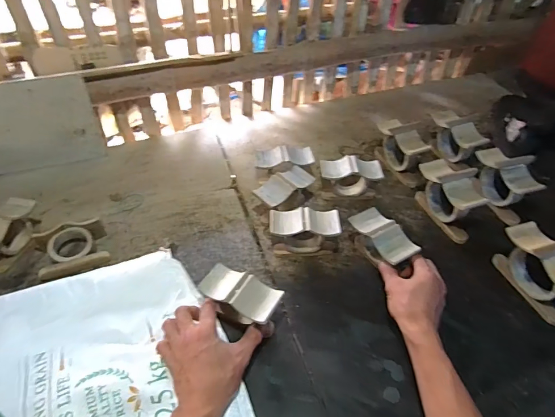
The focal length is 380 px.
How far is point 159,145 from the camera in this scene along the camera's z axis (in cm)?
88.2

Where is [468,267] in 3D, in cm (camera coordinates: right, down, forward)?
(31.5, 9.7, 62.8)

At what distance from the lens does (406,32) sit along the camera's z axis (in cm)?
93.7

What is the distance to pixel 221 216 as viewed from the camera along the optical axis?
72.0 centimetres

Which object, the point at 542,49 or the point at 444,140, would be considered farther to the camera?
the point at 542,49

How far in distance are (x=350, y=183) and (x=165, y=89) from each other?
17.42 inches

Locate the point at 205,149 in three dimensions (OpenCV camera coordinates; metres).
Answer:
(-0.164, -0.134, 0.870)

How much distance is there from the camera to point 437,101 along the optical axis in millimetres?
998

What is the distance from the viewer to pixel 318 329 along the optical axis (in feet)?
1.838

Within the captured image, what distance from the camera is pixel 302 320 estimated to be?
1.862ft

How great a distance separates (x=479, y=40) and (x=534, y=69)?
0.552 ft

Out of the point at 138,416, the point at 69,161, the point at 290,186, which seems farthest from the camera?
the point at 69,161

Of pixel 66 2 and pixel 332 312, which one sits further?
pixel 66 2

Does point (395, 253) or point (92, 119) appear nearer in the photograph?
point (395, 253)

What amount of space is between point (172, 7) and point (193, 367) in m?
0.687

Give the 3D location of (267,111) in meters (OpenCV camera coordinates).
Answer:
(-0.026, -0.252, 0.994)

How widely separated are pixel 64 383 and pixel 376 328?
42.1 cm

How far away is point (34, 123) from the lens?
0.753 m

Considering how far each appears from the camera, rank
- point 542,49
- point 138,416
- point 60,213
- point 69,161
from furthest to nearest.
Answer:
1. point 542,49
2. point 69,161
3. point 60,213
4. point 138,416

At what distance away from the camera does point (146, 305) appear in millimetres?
564

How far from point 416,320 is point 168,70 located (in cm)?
67.2

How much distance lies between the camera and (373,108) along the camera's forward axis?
3.267ft

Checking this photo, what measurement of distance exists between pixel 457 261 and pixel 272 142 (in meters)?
0.477
